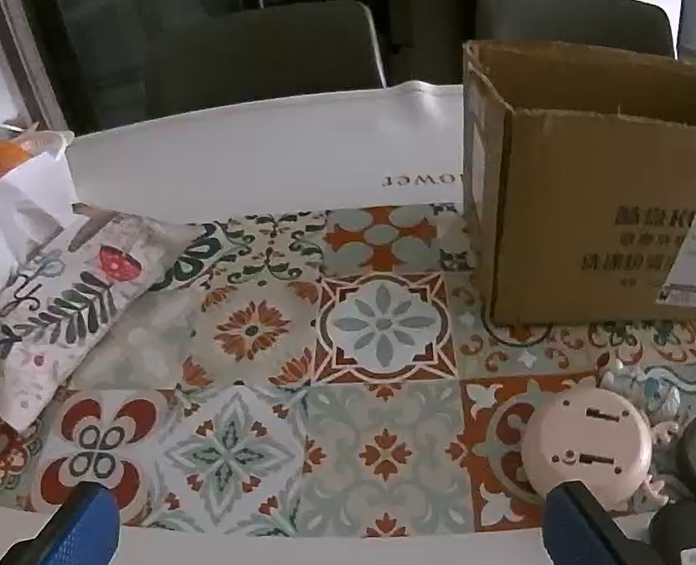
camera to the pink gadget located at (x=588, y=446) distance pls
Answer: That's 23.2 cm.
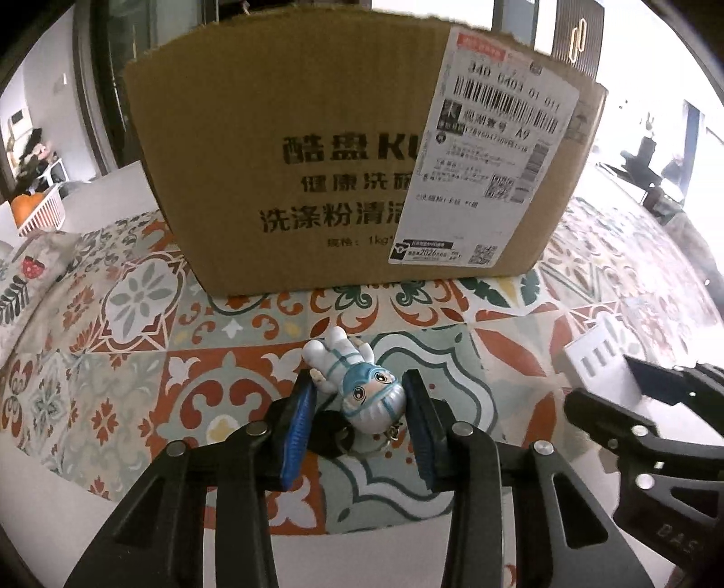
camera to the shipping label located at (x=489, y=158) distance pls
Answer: That's 10.9 cm.
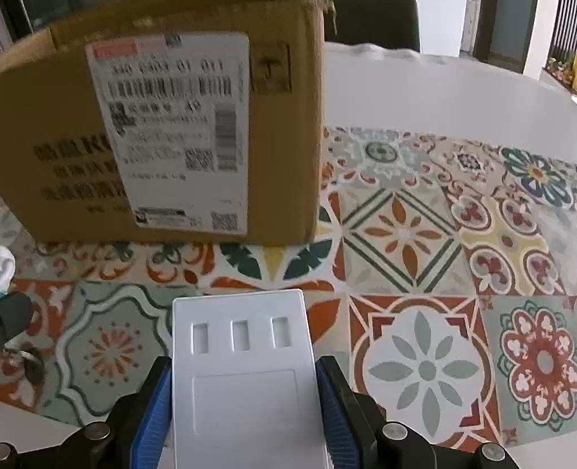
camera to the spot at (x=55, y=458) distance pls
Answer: That's 5.3 cm.
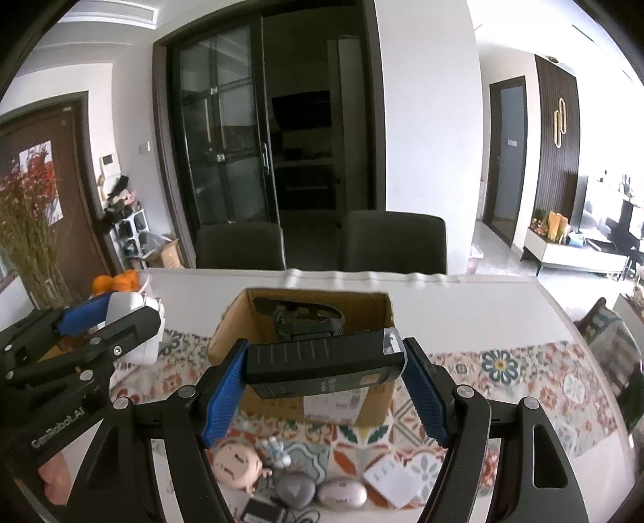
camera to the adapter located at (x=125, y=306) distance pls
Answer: That's 11.3 cm.
